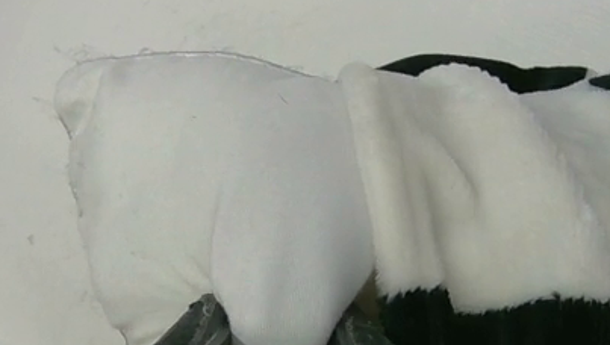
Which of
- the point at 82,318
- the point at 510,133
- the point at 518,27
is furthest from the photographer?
the point at 82,318

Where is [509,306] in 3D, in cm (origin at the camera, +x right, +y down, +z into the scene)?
(4.9, 3.2, 15.6)

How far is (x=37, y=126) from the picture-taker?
55.2 cm

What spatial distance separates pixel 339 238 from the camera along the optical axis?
0.435 ft

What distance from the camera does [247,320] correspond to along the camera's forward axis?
0.403ft

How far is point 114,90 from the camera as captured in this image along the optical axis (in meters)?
0.167

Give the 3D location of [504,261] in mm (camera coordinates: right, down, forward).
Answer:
(48, 22, 159)

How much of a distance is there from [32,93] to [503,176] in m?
0.500

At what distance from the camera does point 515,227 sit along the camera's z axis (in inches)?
6.37

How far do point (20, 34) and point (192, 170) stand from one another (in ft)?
1.729

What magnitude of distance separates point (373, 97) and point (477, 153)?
1.28 inches

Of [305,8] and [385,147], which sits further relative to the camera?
[305,8]

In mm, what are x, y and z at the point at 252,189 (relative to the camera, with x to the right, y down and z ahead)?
(-11, 4, 137)

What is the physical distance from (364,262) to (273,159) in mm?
29

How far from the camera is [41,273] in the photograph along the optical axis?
496mm

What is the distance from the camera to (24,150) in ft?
1.807

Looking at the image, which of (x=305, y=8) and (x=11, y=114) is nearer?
(x=305, y=8)

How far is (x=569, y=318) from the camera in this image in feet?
0.526

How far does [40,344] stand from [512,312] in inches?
16.33

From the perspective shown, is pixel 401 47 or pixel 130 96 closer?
pixel 130 96

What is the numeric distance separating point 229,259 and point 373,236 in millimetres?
30

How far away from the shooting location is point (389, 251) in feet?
0.444

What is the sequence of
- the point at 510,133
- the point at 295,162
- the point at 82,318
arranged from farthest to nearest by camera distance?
the point at 82,318, the point at 510,133, the point at 295,162
